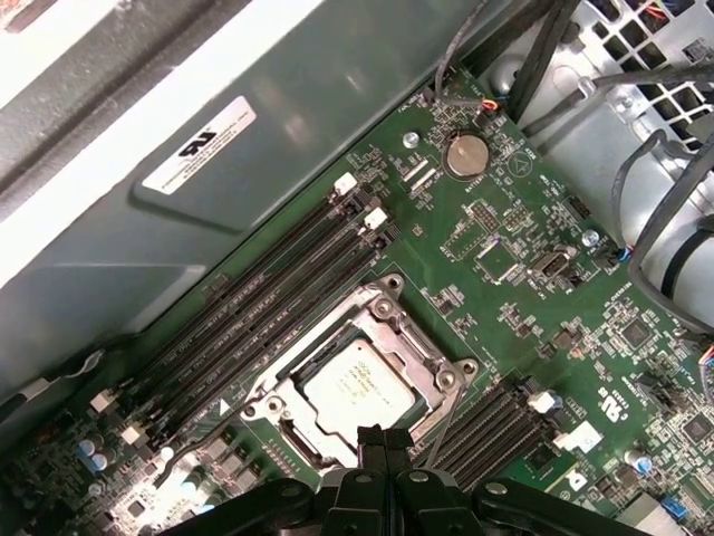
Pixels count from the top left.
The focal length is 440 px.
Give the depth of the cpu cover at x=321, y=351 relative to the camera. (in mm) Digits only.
214

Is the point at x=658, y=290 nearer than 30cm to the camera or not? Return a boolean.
true

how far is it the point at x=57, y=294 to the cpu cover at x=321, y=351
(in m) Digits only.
0.12

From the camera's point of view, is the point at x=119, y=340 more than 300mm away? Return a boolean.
false

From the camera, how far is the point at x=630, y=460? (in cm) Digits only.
22

